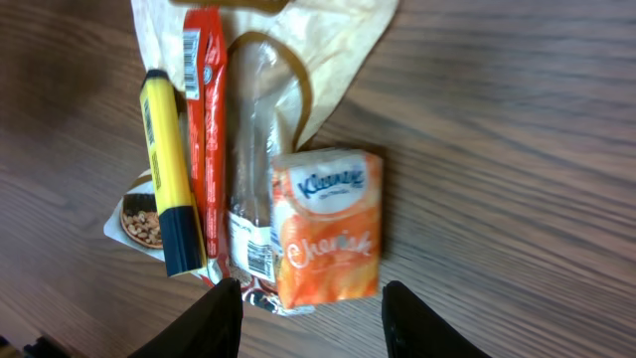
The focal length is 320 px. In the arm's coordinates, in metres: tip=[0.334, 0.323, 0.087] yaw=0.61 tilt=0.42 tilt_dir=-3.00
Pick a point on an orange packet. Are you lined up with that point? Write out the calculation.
Orange packet: pixel (325, 180)
Spot straight below the gripper: (366, 221)
Offset right in the image ≈ -0.016 m
Offset up in the image ≈ 0.020 m
Image right, in the arm's axes = (cos(yaw), sin(yaw)) = (cos(0.61), sin(0.61)) = (0.820, 0.573)
Image up, in the arm's axes = (-sin(yaw), cos(yaw)) = (-0.573, 0.820)
Move = offset right × image right + offset up × image up = -0.016 × (0.820, 0.573) + 0.020 × (-0.573, 0.820) = (-0.025, 0.007) m
Goal = tip + move = (0.334, 0.323) + (-0.025, 0.007) = (0.309, 0.330) m
Distance to move = √((-0.025)² + 0.007²) = 0.026 m
Lined up (within 0.02 m)? 0.026 ≥ 0.02, so no
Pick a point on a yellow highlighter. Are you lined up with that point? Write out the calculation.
Yellow highlighter: pixel (184, 250)
Spot straight below the gripper: (366, 221)
Offset right in the image ≈ -0.085 m
Offset up in the image ≈ -0.019 m
Image right, in the arm's axes = (cos(yaw), sin(yaw)) = (cos(0.61), sin(0.61)) = (0.820, 0.573)
Image up, in the arm's axes = (-sin(yaw), cos(yaw)) = (-0.573, 0.820)
Move = offset right × image right + offset up × image up = -0.085 × (0.820, 0.573) + (-0.019) × (-0.573, 0.820) = (-0.059, -0.064) m
Goal = tip + move = (0.334, 0.323) + (-0.059, -0.064) = (0.275, 0.259) m
Distance to move = √((-0.059)² + (-0.064)²) = 0.087 m
Lined up (within 0.02 m)? 0.087 ≥ 0.02, so no
